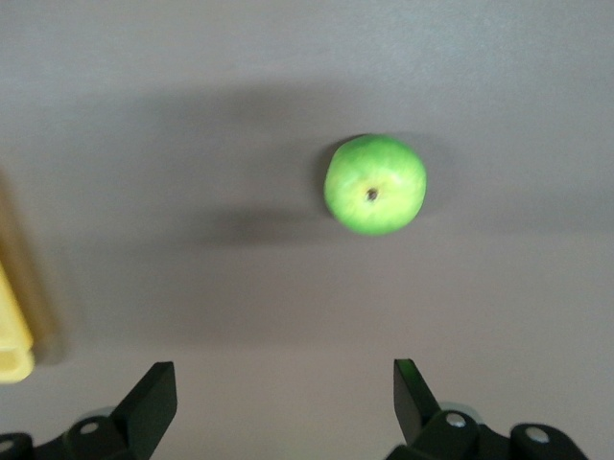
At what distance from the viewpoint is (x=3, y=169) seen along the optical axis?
1.157ft

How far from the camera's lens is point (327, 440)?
46.6 cm

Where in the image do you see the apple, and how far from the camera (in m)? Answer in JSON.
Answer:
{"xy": [375, 184], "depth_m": 0.268}

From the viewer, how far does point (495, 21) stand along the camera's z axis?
27.3 cm

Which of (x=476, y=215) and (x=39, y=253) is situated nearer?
(x=476, y=215)

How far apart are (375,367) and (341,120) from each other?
0.270 metres

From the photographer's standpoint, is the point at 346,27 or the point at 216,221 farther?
the point at 216,221

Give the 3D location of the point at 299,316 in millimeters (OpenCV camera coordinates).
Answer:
(-10, 90, 393)

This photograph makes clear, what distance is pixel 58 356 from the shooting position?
44.5cm

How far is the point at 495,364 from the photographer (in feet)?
1.306

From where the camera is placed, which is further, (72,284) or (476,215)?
(72,284)

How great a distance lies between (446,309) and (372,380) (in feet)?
0.400

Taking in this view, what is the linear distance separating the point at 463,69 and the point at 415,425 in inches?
10.58

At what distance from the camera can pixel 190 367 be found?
0.434m

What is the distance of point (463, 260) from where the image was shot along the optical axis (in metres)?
0.352

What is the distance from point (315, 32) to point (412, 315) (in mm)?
279

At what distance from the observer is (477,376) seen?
0.407 m

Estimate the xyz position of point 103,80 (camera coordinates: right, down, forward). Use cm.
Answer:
(-17.5, -12.8, 31.3)
